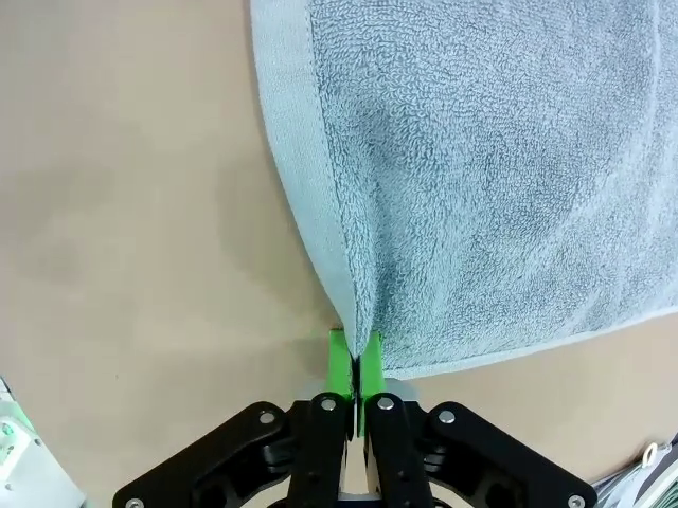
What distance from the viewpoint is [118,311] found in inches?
5.38

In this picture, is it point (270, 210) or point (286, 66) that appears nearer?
point (286, 66)

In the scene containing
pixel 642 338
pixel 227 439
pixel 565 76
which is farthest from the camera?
pixel 642 338

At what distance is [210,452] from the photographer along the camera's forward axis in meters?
0.085

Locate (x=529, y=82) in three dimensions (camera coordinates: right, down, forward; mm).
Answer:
(66, -63, 113)

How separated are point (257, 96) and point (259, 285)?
6.7 cm

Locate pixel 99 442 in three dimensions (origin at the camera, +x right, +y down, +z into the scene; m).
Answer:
(-0.136, 0.102, 0.168)

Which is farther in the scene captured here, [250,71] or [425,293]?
[425,293]

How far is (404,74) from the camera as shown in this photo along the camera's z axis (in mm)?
109

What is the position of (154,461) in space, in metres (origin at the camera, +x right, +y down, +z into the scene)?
(-0.105, 0.112, 0.177)

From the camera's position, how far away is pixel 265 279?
0.139 meters

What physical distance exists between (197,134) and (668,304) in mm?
274

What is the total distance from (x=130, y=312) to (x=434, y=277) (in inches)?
4.74

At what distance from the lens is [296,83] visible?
0.108 m

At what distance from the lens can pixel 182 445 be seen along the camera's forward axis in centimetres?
17.2

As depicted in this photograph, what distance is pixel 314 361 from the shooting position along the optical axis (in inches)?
6.19

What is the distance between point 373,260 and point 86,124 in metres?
0.113

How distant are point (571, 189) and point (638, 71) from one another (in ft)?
0.215

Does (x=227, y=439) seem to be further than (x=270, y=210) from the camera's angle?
No

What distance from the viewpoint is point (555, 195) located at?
131 mm

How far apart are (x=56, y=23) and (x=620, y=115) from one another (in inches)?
8.59

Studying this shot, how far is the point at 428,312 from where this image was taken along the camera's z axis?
5.78 inches

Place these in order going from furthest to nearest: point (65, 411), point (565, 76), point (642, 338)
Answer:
point (642, 338) → point (65, 411) → point (565, 76)
